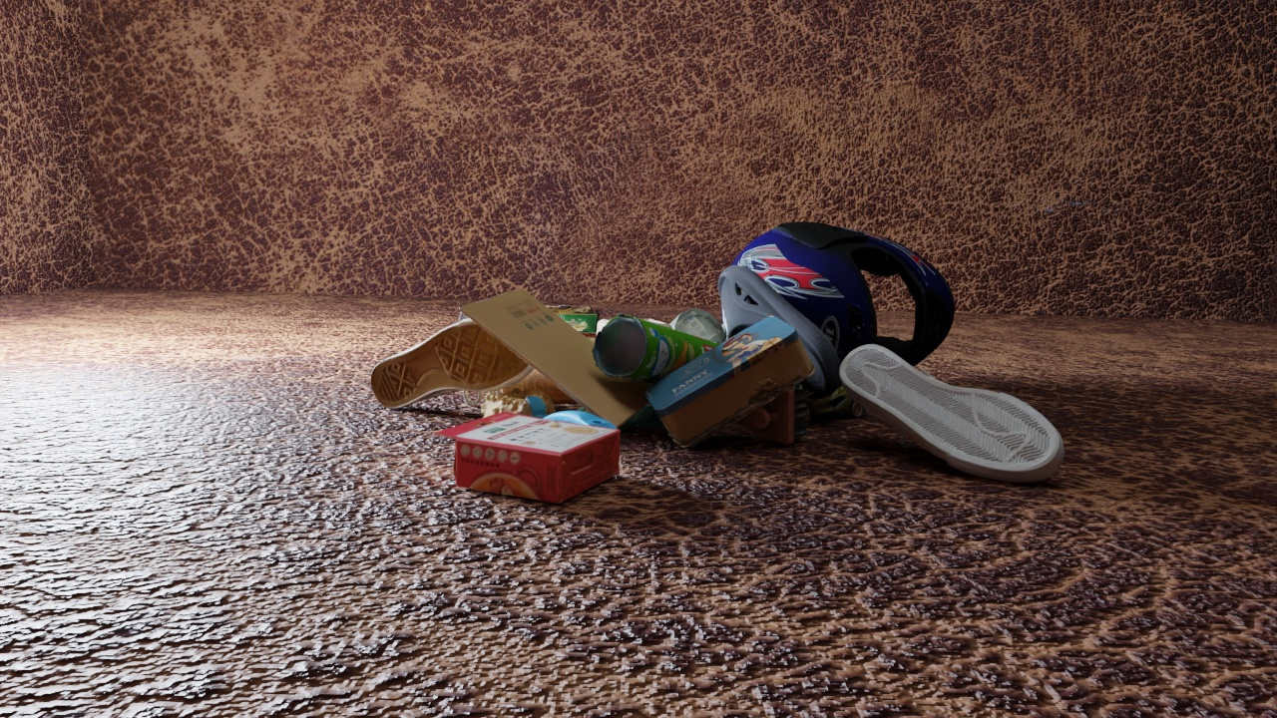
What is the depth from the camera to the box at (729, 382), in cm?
96.7
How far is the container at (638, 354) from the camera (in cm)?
115.2
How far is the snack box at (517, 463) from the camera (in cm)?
80.1
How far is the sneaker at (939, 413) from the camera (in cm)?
92.5
